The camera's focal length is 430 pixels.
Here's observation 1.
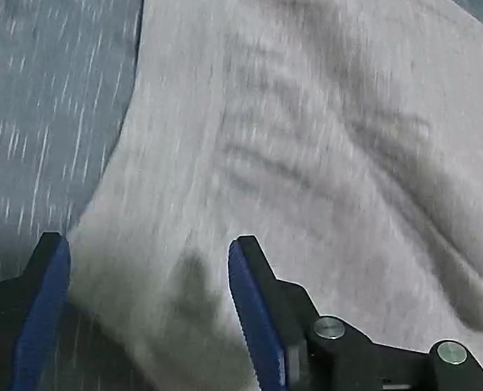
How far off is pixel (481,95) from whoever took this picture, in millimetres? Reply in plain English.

I'd estimate 366 mm.

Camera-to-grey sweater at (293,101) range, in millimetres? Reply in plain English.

220 mm or so.

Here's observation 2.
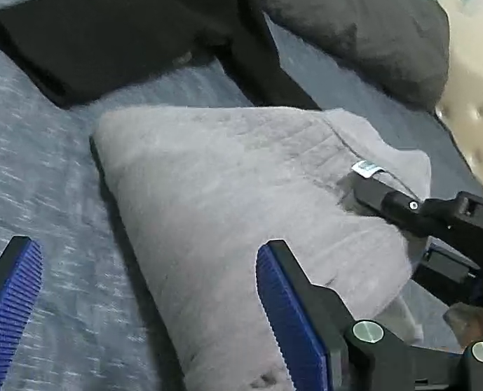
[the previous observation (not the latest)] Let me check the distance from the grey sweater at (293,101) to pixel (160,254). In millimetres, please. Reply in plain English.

~104 mm

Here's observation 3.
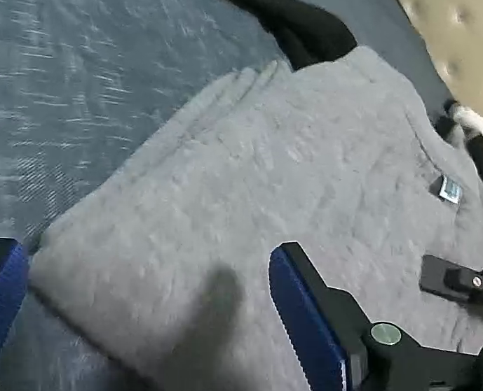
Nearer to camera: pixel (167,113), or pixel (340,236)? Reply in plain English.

Pixel (340,236), by the look of it.

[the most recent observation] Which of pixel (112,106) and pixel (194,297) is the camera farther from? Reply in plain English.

Farther: pixel (112,106)

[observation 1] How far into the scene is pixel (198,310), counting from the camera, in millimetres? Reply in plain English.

Close to 175 mm.

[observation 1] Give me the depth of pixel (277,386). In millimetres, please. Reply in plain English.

Somewhere near 79 mm.

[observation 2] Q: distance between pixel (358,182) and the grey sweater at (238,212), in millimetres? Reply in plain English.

It's about 80 mm.

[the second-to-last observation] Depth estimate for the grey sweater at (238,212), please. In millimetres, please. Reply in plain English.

That's 248 mm.

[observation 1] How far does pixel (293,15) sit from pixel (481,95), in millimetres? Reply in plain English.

Looks like 242 mm.

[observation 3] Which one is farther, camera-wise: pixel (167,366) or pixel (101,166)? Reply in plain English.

My answer is pixel (101,166).

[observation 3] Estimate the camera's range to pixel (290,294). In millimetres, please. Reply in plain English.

It's about 113 mm away.

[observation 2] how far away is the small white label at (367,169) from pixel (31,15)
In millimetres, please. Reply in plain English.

293 mm

